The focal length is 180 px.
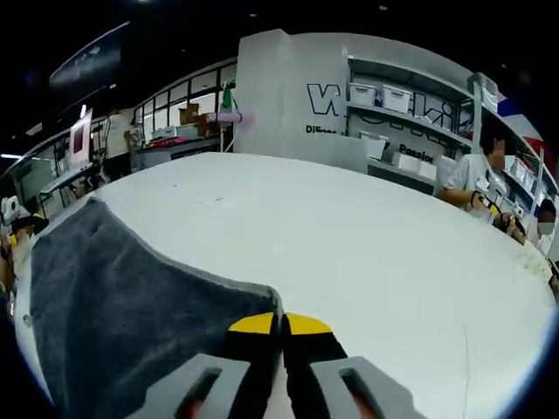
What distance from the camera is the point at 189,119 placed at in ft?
7.245

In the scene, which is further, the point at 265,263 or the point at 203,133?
the point at 203,133

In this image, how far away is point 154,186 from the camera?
475mm

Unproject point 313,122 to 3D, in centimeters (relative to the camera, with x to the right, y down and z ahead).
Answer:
(41.6, -131.3, 209.4)

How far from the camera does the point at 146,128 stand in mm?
4216

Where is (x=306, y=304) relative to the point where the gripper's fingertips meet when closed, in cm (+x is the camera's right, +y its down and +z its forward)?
(1.5, 2.7, 4.9)

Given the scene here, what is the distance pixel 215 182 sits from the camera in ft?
1.611

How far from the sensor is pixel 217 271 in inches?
8.24

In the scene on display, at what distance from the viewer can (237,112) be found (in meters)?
2.104

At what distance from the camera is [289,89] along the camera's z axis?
1.996 m

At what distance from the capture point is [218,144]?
239.6 cm

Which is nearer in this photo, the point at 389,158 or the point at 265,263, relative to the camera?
the point at 265,263

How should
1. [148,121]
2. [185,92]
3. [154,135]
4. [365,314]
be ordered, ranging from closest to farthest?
[365,314], [154,135], [185,92], [148,121]

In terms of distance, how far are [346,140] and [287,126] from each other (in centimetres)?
134.7

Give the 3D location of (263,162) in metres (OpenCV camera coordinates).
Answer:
(-0.071, -0.250, 0.718)

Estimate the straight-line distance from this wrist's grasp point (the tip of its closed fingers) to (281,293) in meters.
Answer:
0.065

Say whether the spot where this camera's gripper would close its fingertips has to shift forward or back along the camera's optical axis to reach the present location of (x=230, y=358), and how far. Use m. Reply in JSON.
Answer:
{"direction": "back", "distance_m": 0.071}

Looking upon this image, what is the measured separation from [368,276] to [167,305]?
23.0 centimetres

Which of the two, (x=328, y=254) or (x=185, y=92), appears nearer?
(x=328, y=254)

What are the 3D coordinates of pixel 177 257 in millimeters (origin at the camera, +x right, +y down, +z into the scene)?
(-143, 46, 224)

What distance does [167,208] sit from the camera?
348mm

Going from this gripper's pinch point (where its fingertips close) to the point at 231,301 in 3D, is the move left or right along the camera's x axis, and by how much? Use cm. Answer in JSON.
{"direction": "left", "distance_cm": 5.3}

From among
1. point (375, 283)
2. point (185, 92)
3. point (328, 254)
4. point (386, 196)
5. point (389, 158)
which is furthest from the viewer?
point (185, 92)

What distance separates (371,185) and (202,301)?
593 mm

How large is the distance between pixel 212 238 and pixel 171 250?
6.7 cm

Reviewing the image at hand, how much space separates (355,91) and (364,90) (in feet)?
0.301

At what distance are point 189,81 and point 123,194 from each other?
4.576 metres
